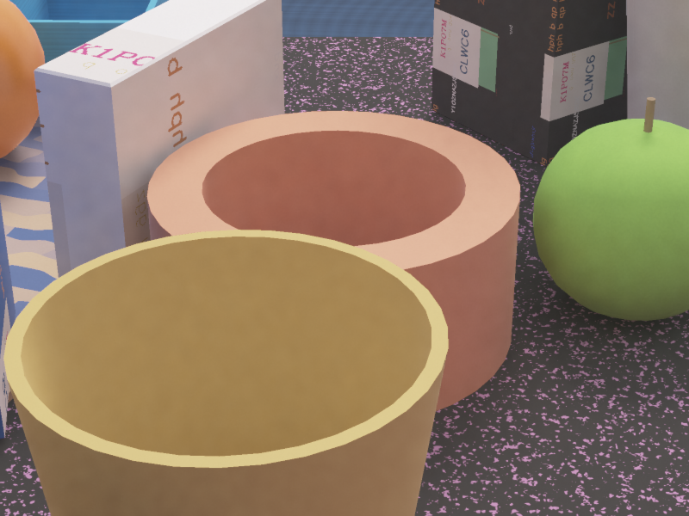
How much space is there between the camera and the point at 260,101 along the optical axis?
47.3 cm

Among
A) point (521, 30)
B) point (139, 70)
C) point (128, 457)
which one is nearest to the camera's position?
point (128, 457)

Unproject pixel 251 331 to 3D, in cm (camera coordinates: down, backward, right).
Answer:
(1.6, -30.1, -2.0)

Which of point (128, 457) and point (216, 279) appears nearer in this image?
point (128, 457)

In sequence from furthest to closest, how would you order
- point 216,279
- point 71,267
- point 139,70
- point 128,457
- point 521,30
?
point 521,30 → point 71,267 → point 139,70 → point 216,279 → point 128,457

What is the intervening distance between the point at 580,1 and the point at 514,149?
2.54 inches

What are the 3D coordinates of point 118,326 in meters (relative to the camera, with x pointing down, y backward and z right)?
(0.014, -0.289, -0.046)

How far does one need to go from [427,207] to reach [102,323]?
0.567 ft

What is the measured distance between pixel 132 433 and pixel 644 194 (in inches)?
6.79

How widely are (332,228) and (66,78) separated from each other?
0.10m

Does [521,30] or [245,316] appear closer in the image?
[245,316]

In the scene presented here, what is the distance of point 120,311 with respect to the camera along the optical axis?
0.29 metres

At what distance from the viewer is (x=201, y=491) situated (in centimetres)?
22.9

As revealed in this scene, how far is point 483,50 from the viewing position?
537 millimetres

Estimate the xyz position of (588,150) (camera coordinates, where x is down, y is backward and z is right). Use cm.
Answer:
(-3.1, -41.3, 7.1)

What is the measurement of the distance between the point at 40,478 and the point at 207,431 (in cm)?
5.8

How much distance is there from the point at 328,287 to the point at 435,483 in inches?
3.63

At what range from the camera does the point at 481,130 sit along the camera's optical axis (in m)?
0.55

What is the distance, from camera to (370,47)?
639mm

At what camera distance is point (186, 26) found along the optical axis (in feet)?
1.44

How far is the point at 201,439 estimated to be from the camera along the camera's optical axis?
0.31 meters

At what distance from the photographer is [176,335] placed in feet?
0.98
